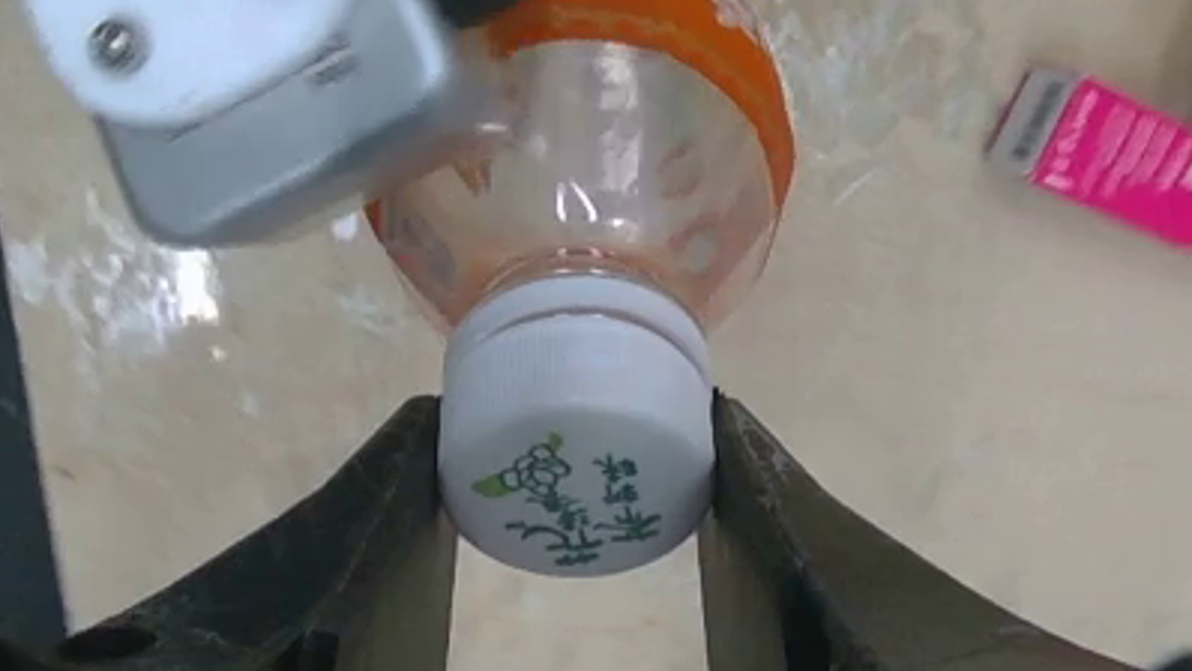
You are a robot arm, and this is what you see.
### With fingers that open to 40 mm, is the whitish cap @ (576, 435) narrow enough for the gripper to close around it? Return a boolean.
true

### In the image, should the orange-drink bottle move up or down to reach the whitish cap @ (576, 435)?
down

